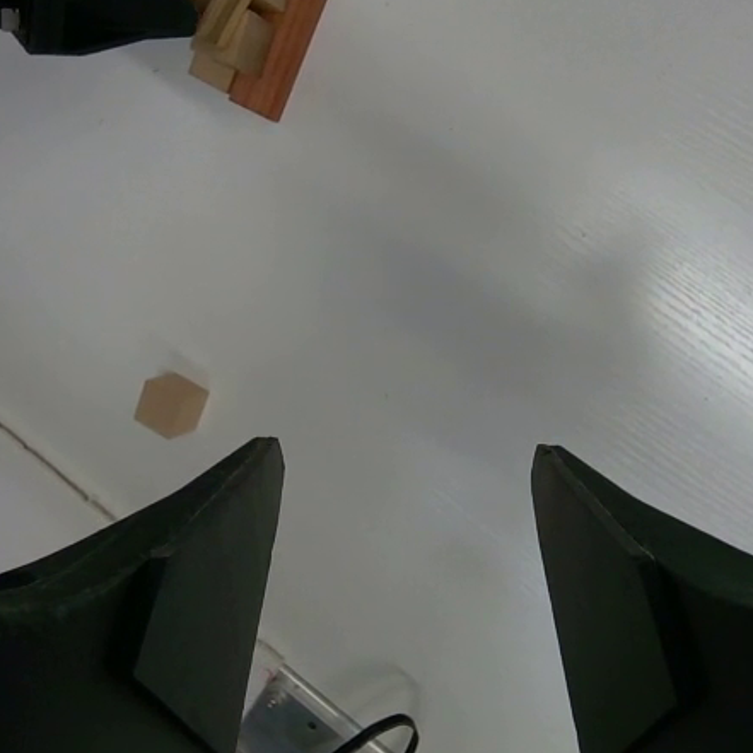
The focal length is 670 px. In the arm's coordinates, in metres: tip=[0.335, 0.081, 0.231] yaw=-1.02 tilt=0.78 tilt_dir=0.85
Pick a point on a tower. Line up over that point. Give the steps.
Tower: pixel (265, 12)
Where the gripper would land: (527, 351)
Gap right in the image ~ -0.147 m
Gap up in the image ~ 0.192 m
Image right, in the arm's axes = (cos(yaw), sin(yaw)) = (cos(-1.02), sin(-1.02)) = (0.523, -0.852)
Image up, in the arm's axes = (-sin(yaw), cos(yaw)) = (0.852, 0.523)
Move = gap right * image right + gap up * image up = -0.147 * (0.523, -0.852) + 0.192 * (0.852, 0.523) = (0.087, 0.226) m
Target = tip + move = (0.335, 0.081) + (0.087, 0.226) = (0.422, 0.307) m
Length of the move = sqrt(0.087**2 + 0.226**2) = 0.242 m
Lined up before the move (within 0.02 m)? 0.242 >= 0.02, so no
